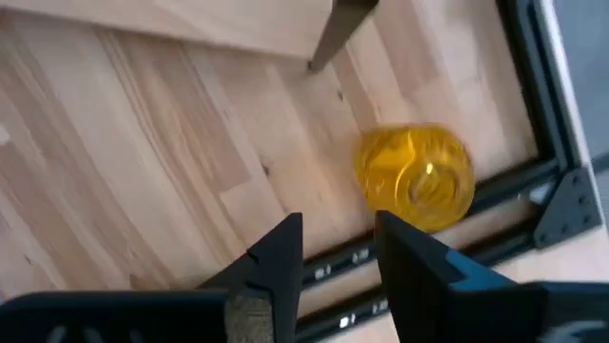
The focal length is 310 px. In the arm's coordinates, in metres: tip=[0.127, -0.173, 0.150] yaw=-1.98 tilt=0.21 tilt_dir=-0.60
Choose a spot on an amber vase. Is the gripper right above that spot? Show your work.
Amber vase: pixel (417, 178)
Going straight down, the gripper lands at: (315, 164)
Gap right in the picture: about 0.055 m
Gap up in the picture: about 0.004 m
Picture right, in the arm's axes = (cos(yaw), sin(yaw)) = (cos(-1.98), sin(-1.98)) = (-0.398, -0.917)
Picture up, in the arm's axes = (-sin(yaw), cos(yaw)) = (0.917, -0.398)
Move = gap right * picture right + gap up * picture up = 0.055 * (-0.398, -0.917) + 0.004 * (0.917, -0.398) = (-0.018, -0.052) m
Goal = tip + move = (0.127, -0.173) + (-0.018, -0.052) = (0.109, -0.225) m
Length of the move = sqrt((-0.018)^2 + (-0.052)^2) = 0.055 m
Lined up (within 0.02 m)? 0.055 >= 0.02, so no
